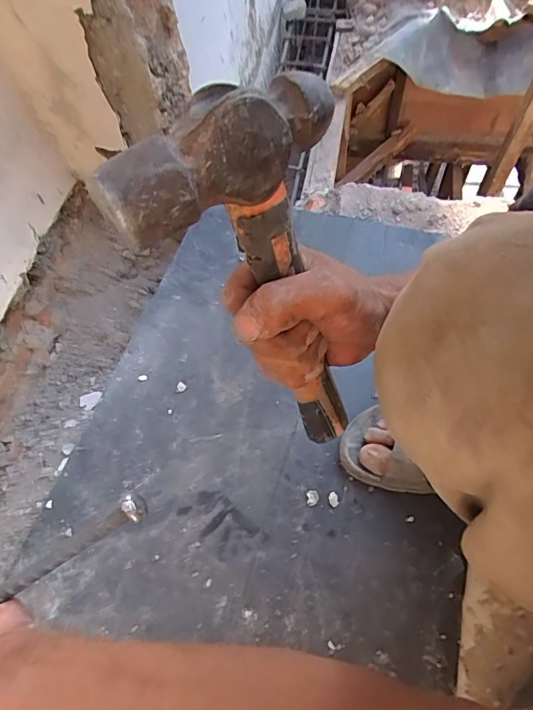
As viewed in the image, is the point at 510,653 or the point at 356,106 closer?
the point at 510,653

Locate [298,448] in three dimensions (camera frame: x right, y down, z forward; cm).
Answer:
(4.1, 11.8, 56.8)

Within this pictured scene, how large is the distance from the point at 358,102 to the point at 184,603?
5.265 ft

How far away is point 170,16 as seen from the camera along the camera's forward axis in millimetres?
621

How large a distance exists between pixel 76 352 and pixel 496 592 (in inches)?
27.09

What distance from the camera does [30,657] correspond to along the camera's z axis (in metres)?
0.259

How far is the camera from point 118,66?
0.573m

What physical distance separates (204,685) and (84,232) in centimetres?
71.7

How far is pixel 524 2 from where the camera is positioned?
4.507ft

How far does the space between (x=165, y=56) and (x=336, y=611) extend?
0.742 metres

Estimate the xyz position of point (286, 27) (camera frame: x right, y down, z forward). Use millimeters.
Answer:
(70, -1121, 1535)

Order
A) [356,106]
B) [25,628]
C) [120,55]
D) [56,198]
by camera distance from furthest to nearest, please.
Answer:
[356,106] → [56,198] → [120,55] → [25,628]

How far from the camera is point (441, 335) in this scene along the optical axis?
165mm

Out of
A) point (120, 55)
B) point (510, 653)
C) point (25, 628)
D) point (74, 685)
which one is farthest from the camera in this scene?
point (120, 55)

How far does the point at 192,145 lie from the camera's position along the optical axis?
0.611 ft

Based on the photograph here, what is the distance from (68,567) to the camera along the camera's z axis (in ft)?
1.721

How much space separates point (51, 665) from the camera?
25.6cm

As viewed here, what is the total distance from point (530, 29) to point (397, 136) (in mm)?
467

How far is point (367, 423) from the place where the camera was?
57.2 cm

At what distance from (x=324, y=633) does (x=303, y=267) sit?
402 mm

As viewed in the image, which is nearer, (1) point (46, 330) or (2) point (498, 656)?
(2) point (498, 656)

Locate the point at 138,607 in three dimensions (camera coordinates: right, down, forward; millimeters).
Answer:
(-141, 277, 499)

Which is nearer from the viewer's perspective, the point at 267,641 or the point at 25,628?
the point at 25,628
